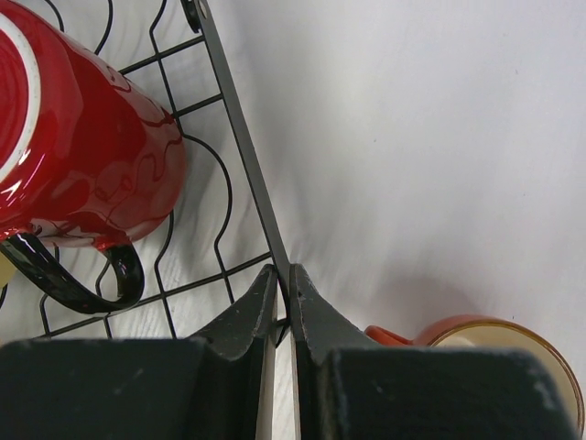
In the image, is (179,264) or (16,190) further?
(179,264)

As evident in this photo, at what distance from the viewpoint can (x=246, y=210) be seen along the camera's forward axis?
20.9cm

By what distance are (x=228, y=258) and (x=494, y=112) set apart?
16.8 cm

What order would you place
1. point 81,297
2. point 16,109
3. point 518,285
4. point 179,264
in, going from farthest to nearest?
point 179,264
point 518,285
point 81,297
point 16,109

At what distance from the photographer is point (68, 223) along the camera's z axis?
125 millimetres

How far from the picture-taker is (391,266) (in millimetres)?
196

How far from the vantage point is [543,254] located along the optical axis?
0.18 metres

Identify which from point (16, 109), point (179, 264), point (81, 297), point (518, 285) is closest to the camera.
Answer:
point (16, 109)

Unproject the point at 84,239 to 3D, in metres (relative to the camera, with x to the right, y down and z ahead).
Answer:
(-0.083, 0.007, 0.142)

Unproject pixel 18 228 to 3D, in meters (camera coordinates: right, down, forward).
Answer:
(-0.088, 0.002, 0.113)

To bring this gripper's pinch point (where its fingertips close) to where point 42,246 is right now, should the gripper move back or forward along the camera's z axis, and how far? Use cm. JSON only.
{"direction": "back", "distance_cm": 2.8}

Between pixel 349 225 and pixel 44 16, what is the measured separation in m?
0.24

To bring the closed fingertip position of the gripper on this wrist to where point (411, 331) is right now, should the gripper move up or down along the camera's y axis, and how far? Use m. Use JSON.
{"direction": "down", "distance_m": 0.038}

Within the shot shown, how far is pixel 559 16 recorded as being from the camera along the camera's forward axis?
19.1 cm

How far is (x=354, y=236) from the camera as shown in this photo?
0.655ft

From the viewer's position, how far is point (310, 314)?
9.2 cm

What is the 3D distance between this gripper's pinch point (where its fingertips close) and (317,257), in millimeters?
56

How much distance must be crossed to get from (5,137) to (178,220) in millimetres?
116

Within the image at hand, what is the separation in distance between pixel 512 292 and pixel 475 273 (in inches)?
0.81

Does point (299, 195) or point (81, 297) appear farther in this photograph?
point (299, 195)

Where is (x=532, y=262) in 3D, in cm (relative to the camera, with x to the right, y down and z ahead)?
(12.5, 2.1, 18.6)

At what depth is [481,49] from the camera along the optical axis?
196 millimetres

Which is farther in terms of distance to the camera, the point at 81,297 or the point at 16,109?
the point at 81,297

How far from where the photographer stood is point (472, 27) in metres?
0.20

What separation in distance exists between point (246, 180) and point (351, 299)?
90 millimetres

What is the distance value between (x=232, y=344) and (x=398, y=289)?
5.58 inches

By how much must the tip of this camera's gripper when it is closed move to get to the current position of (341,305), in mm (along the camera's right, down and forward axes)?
(31, 25, 49)
